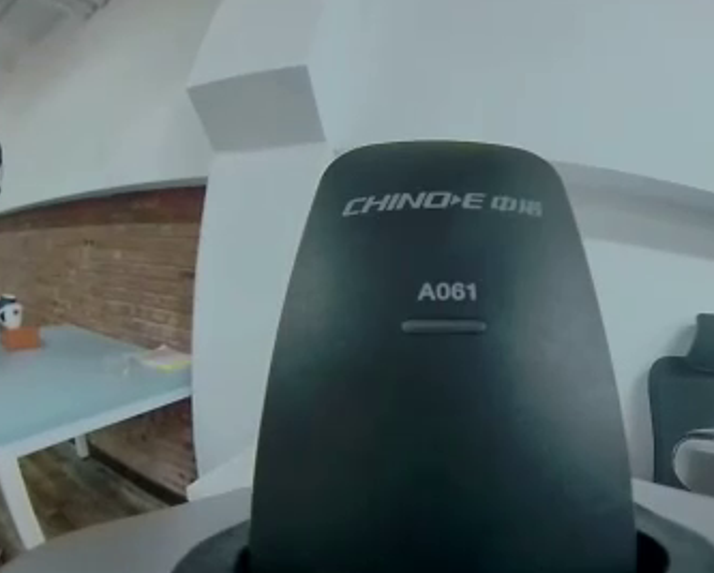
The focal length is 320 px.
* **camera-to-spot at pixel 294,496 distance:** 0.07 metres
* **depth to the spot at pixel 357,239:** 0.09 metres
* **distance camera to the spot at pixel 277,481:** 0.07 metres
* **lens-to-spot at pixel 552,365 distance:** 0.06 metres
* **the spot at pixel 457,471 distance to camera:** 0.06 metres
